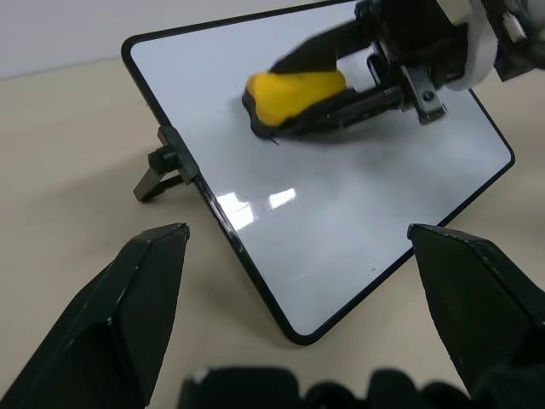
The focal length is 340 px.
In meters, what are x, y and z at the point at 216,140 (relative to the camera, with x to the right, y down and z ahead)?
(-0.032, -0.038, 0.193)

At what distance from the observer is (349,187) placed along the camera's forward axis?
0.720 feet

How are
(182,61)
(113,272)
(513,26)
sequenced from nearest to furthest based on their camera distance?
(113,272) < (513,26) < (182,61)

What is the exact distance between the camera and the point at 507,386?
0.05 m

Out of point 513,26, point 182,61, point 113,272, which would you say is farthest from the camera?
point 182,61

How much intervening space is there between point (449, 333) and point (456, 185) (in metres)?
0.21

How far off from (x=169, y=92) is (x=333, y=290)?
0.15 m

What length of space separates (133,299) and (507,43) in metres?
0.20

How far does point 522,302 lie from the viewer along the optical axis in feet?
0.20

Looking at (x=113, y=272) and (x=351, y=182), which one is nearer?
(x=113, y=272)

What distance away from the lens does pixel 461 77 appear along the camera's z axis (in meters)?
0.19

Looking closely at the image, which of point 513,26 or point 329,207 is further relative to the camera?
point 329,207

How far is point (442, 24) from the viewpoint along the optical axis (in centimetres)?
17.5

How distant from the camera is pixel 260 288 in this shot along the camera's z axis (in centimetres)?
17.9

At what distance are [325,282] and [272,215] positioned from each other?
0.162ft

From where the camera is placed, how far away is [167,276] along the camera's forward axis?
0.276 feet

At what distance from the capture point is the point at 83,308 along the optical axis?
0.06 m

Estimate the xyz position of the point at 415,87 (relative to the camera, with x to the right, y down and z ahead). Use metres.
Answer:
(0.079, -0.065, 0.182)

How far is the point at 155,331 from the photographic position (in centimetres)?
7.5

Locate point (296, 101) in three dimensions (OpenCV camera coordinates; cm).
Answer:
(1.4, -6.1, 19.5)

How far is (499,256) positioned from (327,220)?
135 millimetres
